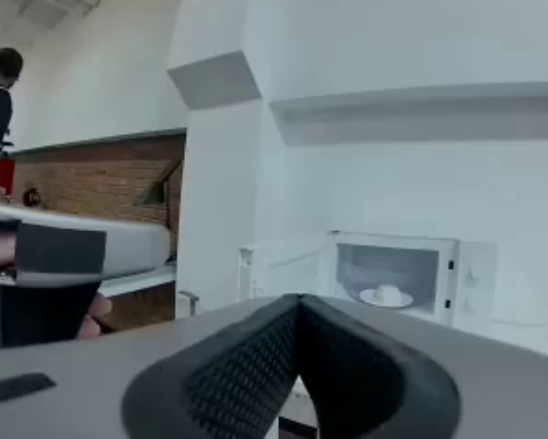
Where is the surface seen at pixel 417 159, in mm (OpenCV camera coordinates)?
(511, -199, 893)

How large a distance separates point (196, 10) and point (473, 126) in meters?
1.212

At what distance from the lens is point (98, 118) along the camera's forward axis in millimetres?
1704

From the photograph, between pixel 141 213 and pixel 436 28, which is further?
pixel 141 213

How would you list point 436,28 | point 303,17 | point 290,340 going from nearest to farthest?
point 290,340 → point 436,28 → point 303,17

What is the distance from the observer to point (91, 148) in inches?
78.50

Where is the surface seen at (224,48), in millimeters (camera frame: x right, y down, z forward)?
(-197, -608, 887)

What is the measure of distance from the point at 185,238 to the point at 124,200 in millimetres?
831

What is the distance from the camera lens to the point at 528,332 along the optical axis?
737mm

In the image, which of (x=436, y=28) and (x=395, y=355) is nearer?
(x=395, y=355)

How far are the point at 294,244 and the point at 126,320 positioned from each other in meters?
1.621

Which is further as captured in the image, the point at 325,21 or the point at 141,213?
the point at 141,213

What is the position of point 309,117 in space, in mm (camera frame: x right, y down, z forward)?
(141, -421, 1090)

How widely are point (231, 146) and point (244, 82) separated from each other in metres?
0.256

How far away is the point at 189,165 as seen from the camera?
1.182 meters

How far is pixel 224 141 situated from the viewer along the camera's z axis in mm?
1082

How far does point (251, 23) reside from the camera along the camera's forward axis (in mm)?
863

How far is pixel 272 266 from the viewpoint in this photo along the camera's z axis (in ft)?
1.788

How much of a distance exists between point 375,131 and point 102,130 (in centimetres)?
171.1

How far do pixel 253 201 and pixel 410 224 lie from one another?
0.568 m

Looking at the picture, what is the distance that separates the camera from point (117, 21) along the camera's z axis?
1702 millimetres

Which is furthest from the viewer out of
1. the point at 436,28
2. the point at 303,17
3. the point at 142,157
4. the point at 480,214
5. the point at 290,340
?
the point at 142,157

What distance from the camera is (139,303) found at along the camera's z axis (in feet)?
5.432
